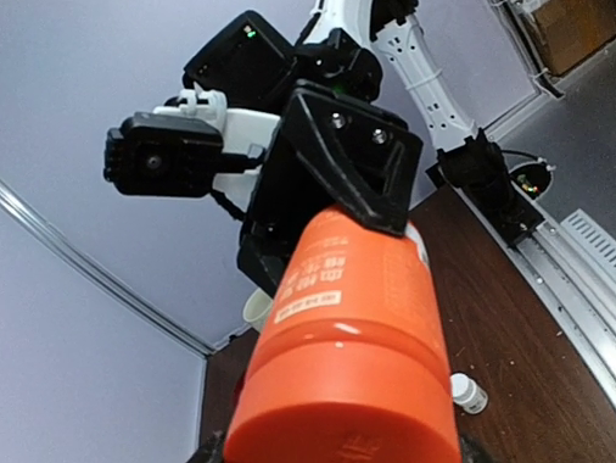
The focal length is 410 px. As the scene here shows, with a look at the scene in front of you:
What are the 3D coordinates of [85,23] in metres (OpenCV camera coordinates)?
(-0.415, -0.382, 0.620)

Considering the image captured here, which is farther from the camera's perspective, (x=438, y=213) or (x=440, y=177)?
(x=440, y=177)

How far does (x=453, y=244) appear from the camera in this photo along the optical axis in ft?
2.12

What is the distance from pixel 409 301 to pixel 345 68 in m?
0.24

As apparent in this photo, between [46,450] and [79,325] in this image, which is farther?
[79,325]

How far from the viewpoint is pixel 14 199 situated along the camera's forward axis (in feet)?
2.55

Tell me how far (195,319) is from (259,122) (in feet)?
2.87

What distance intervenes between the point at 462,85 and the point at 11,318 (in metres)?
0.98

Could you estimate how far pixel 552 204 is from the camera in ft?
1.77

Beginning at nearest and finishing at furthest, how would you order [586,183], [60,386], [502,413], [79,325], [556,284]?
1. [502,413]
2. [556,284]
3. [586,183]
4. [60,386]
5. [79,325]

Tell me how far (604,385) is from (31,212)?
1.08m

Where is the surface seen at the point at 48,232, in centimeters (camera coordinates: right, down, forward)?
(-60.0, -0.3, 81.9)

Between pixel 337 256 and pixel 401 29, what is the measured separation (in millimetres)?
468

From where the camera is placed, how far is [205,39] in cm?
66.1

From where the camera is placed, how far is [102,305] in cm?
86.2

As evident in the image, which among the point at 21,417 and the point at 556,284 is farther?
the point at 21,417

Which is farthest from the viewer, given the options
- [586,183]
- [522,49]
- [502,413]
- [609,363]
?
[522,49]

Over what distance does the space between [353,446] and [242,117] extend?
17.3cm

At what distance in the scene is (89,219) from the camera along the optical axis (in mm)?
830

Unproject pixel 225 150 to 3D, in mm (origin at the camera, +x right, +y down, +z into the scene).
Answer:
(-42, -41, 205)

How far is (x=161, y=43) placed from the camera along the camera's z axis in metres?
0.66

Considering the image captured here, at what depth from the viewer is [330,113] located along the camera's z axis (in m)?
0.17

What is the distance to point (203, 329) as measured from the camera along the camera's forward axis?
39.88 inches
